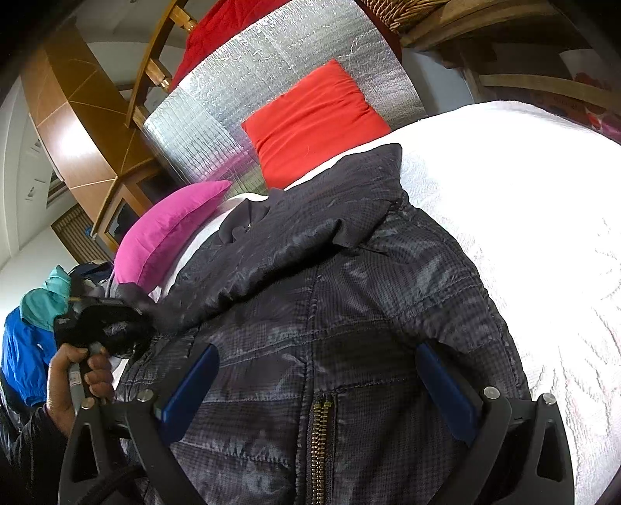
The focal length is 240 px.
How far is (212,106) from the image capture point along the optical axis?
26.45 inches

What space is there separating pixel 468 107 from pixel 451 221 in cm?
39.7

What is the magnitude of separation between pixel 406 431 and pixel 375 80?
2.900ft

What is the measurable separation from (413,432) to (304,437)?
0.048 meters

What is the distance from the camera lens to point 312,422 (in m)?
0.095

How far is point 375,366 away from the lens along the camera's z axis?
0.338 ft

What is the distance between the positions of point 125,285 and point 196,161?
0.635 metres

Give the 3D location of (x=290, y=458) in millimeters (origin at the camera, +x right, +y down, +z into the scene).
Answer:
(-11, 84, 84)

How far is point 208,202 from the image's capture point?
478 mm

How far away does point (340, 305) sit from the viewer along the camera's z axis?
0.138 meters

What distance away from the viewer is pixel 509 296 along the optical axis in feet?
0.307

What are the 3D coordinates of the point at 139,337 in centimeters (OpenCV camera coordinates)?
(-25.0, 9.4, 26.5)

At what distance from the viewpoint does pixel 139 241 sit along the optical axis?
437 millimetres

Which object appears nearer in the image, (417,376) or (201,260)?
(417,376)

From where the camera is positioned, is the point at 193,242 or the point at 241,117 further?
the point at 241,117

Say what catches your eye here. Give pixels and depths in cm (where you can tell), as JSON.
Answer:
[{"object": "silver foil sheet", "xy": [241, 97], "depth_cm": 65.9}, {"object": "dark quilted jacket", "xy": [330, 311], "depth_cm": 13.9}, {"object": "white cover", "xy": [524, 202]}, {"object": "pink pillow", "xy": [171, 229], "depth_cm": 45.5}, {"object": "red pillow", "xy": [314, 121], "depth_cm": 57.6}]

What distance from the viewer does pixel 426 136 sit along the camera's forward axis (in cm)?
30.8

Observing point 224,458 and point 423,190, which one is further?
point 423,190
